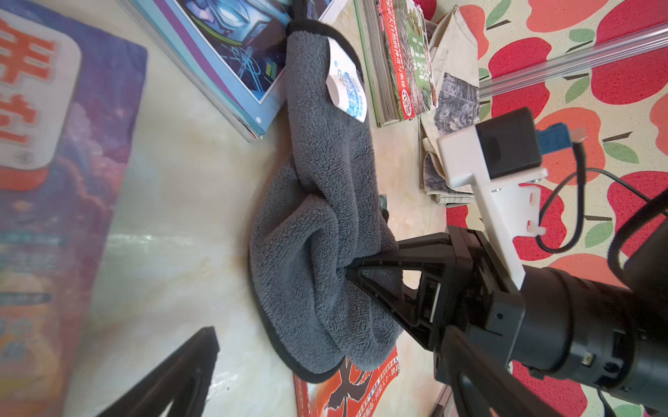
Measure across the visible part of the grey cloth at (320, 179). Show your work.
Physical span ≈ 23.2 cm
Edge pixels: (315, 34), (328, 374)
Span in pixels = √((328 - 315)² + (374 - 34)²) = 340 px
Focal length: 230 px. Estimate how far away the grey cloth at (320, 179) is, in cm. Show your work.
Distance from the camera = focal length × physical span / span in pixels = 230 × 23.2 / 340 = 15.7 cm
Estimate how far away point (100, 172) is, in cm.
8.5
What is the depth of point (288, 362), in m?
0.162
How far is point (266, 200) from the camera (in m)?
0.157
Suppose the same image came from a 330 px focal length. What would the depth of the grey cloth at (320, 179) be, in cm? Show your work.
Distance from the camera = focal length × physical span / span in pixels = 330 × 23.2 / 340 = 22.5 cm
